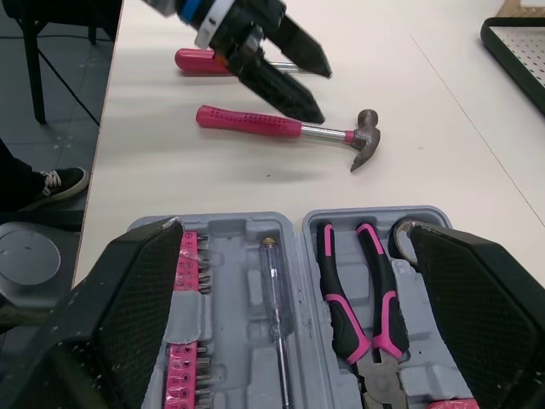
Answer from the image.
Operator: Can you tell how far the slim screwdriver @ column 274, row 293 is from the camera?
(A) 22 centimeters (B) 13 centimeters (C) 8 centimeters
Robot: A
Operator: How far from the camera would you say the spot at pixel column 386, row 196 is?
(A) 12 centimeters (B) 46 centimeters (C) 19 centimeters (D) 29 centimeters
Robot: D
Operator: Taking the spot at pixel column 147, row 362 as the closer one, how much farther is the spot at pixel column 417, row 34?
(A) 73 centimeters (B) 39 centimeters (C) 136 centimeters
Robot: B
Operator: What is the direct line distance between the slim screwdriver @ column 274, row 293 and the spot at pixel column 260, row 188?
(A) 5 centimeters (B) 21 centimeters (C) 10 centimeters
Robot: C
